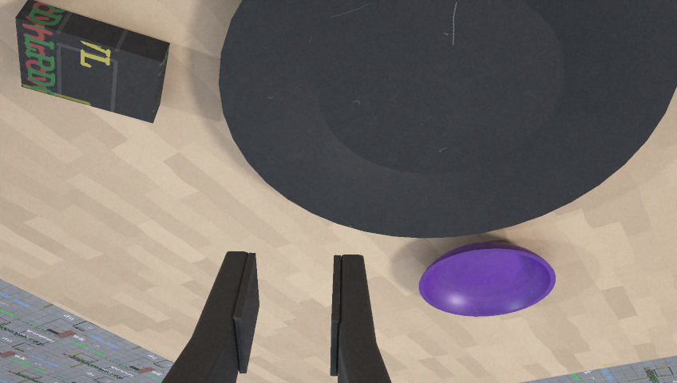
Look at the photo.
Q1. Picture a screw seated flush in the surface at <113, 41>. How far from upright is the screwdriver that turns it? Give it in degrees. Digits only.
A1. 90

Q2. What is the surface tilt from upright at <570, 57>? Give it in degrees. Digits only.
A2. 66

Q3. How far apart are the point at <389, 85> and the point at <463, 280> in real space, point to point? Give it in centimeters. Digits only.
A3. 16.9

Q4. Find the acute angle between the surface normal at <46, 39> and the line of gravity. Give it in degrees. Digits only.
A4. 0

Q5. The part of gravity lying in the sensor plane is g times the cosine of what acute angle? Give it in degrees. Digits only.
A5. 39

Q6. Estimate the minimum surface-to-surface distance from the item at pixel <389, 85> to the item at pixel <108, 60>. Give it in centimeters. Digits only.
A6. 2.3

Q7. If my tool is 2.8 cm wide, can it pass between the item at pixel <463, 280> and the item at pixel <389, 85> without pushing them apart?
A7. no

